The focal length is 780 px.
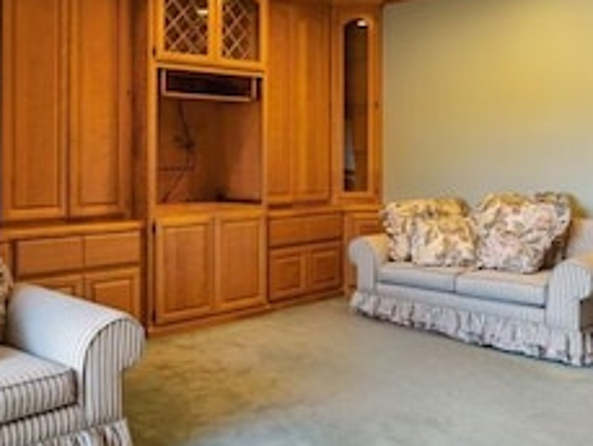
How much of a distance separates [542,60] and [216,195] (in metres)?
2.63

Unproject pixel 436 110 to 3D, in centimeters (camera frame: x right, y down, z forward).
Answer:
(109, -90, 604)

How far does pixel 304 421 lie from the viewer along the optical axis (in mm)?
3494

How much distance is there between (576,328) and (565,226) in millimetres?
817

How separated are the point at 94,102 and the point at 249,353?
1.84 metres

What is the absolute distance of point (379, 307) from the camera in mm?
5405

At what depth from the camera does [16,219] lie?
14.9 ft

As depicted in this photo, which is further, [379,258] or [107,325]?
[379,258]

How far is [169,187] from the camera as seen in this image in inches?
231

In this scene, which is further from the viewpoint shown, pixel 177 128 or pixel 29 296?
pixel 177 128

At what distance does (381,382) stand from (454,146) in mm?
2476

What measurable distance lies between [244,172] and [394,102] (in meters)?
1.43

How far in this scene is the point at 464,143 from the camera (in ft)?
19.3

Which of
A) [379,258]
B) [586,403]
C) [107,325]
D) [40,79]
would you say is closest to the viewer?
[107,325]

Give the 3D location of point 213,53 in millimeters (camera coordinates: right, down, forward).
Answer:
(-566, -1163, 5208)

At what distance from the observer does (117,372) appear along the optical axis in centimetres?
292

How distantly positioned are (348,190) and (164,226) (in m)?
2.08

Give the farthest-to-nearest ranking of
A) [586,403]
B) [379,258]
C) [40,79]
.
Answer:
[379,258] > [40,79] > [586,403]

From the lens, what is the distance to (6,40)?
173 inches

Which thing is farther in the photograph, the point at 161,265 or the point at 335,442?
the point at 161,265

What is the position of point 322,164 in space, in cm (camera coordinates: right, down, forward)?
(21, -49, 633)

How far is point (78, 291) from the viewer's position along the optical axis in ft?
15.0

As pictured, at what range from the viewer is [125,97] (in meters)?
4.99
